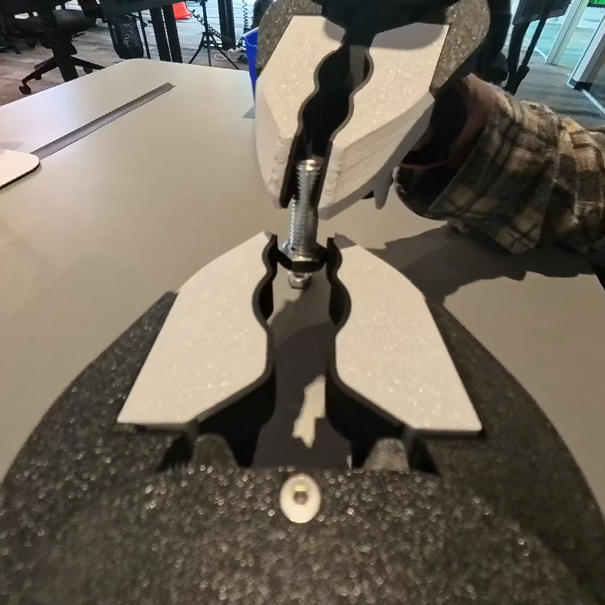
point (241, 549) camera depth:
4.9 cm
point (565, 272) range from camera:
29.1 cm
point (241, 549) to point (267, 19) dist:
17.8 cm
